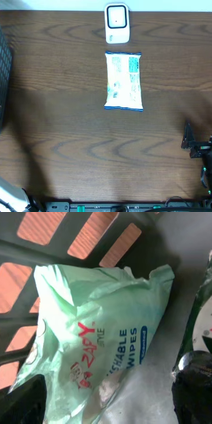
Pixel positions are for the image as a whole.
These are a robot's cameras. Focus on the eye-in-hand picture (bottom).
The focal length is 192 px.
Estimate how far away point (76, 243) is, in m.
0.080
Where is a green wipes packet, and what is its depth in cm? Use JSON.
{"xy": [94, 341], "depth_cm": 8.0}
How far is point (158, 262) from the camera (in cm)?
11.1
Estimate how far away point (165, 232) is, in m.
0.104
